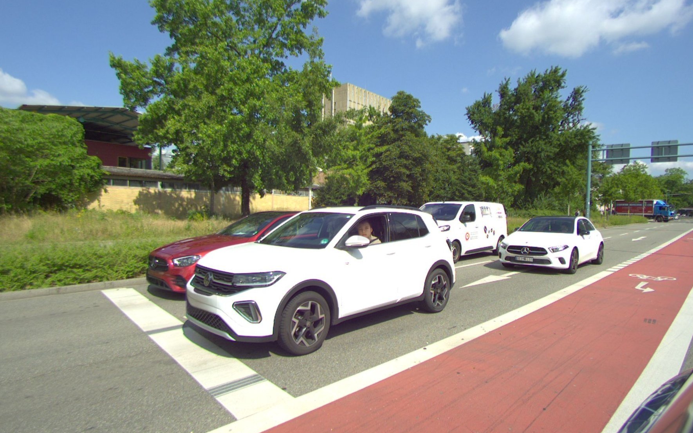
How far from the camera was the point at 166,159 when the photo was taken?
60.3ft

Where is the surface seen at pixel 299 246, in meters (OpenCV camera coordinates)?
(-0.54, 0.34, 4.44)

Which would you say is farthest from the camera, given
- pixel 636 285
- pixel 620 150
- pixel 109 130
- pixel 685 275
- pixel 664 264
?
pixel 109 130

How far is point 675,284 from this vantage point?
27.3 ft

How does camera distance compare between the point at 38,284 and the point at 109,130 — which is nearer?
the point at 38,284

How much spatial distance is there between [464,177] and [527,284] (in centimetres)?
3708

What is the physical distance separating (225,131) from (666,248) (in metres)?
19.1

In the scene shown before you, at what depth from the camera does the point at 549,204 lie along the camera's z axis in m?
48.5

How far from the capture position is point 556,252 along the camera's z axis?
31.5ft

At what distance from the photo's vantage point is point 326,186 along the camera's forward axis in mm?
39889

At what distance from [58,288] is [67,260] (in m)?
0.56

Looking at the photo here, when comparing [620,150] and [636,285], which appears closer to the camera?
[636,285]

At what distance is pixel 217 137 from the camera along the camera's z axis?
1590cm

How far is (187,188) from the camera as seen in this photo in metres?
29.1

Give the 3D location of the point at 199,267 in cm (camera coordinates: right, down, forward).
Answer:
(-170, 58, 450)

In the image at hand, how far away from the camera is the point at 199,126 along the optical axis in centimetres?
1574

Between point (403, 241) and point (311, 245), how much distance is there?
4.74ft

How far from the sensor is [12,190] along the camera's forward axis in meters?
17.0

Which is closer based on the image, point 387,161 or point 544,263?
point 544,263

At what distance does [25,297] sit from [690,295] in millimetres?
11579

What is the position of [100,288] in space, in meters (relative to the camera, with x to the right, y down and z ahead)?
(-4.66, 1.31, 7.28)

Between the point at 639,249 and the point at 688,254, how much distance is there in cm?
181

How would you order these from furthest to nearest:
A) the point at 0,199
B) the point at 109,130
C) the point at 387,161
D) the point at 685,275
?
the point at 109,130 → the point at 387,161 → the point at 0,199 → the point at 685,275
